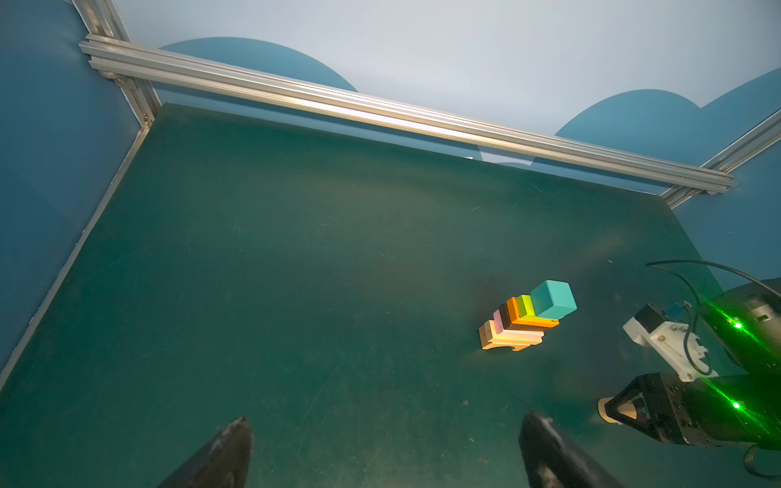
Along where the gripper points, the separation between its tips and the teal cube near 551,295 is 18.9 cm.
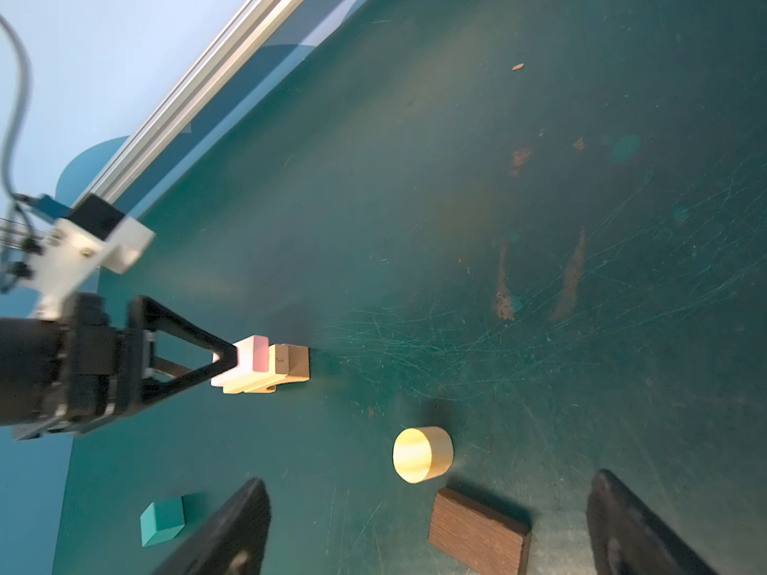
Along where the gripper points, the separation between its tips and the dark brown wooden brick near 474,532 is 6.9 cm.
